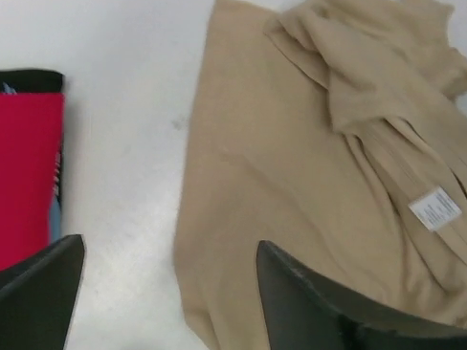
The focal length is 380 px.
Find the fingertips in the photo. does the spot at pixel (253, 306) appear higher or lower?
lower
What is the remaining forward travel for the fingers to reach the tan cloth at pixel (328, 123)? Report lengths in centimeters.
around 23.4cm
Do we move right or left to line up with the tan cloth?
right
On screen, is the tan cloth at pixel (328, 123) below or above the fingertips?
above
